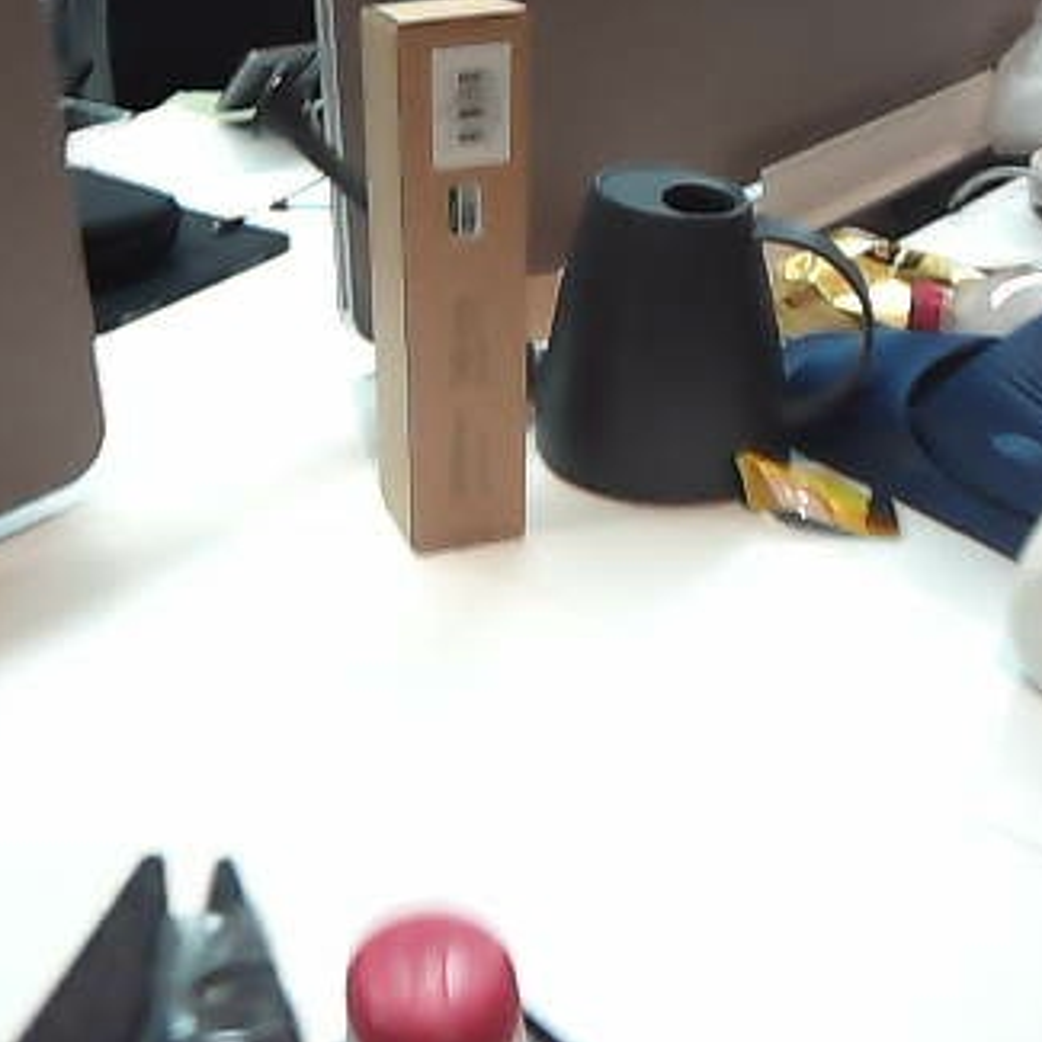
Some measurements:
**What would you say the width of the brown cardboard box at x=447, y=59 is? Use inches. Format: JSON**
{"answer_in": 3.0}

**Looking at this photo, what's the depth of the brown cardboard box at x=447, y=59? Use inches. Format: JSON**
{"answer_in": 27.1}

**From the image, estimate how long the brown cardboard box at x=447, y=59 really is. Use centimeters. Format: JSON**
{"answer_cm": 29.4}

